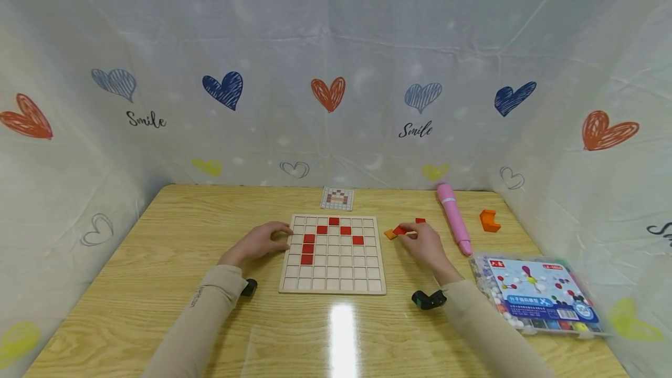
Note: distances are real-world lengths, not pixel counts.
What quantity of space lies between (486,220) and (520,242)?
0.299ft

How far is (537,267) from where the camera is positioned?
53.0cm

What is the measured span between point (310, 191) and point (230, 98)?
0.331 m

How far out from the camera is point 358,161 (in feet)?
2.169

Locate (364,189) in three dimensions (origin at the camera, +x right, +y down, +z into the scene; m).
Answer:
(0.077, 0.004, 0.747)

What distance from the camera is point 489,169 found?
0.701 m

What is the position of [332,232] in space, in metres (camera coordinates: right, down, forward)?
(-0.017, 0.120, 0.618)

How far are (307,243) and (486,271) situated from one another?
0.394 m

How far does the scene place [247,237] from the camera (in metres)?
0.500

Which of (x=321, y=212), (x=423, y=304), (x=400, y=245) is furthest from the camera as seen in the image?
(x=321, y=212)

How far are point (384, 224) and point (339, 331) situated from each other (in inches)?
11.42

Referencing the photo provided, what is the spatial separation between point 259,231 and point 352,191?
309mm

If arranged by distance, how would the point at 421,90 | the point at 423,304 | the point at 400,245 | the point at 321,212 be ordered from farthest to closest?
the point at 321,212 > the point at 400,245 > the point at 421,90 > the point at 423,304

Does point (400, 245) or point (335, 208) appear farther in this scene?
point (335, 208)

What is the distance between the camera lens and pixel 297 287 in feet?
1.684

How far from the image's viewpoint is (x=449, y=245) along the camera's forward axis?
61.4cm

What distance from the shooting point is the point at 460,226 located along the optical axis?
2.045 ft

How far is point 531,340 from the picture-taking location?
0.460 m

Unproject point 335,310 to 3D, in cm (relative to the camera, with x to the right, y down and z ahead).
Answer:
(-0.7, 26.4, 48.4)

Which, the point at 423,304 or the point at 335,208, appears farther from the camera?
the point at 335,208

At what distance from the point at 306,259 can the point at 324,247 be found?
0.053 meters

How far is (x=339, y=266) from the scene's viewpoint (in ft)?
1.815
